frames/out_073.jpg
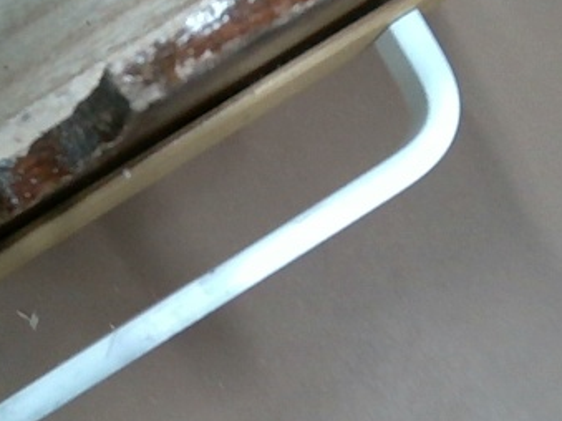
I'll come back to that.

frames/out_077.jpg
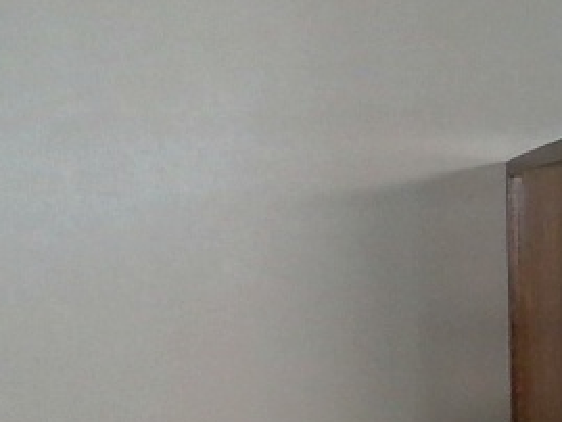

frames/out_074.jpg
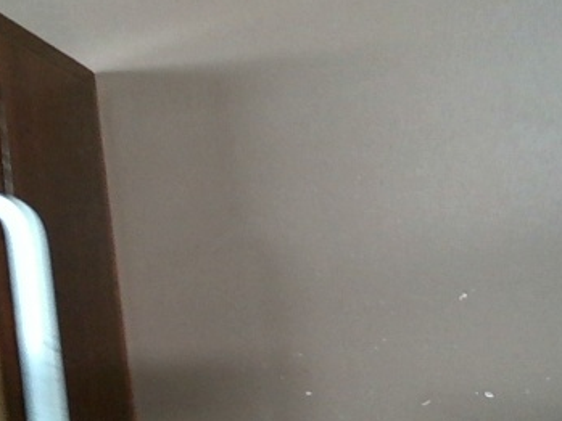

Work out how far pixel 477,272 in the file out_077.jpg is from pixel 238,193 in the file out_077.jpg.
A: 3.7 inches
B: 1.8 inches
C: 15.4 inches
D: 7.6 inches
D

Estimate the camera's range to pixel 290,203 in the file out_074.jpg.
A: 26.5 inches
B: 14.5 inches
B

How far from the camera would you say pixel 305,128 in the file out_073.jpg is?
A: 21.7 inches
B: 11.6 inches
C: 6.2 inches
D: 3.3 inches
B

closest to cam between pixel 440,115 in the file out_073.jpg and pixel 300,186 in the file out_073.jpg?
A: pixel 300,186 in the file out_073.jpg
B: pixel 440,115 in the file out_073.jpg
B

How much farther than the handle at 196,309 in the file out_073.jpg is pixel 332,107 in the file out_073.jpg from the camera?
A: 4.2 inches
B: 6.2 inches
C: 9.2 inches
B

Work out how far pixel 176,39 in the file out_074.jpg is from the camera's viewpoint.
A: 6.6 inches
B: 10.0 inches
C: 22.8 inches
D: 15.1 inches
D

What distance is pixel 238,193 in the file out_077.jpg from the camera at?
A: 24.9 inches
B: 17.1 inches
A

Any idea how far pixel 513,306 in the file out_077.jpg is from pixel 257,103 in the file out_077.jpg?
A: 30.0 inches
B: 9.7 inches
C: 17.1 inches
B

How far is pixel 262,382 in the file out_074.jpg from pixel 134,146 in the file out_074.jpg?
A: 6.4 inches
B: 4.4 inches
A

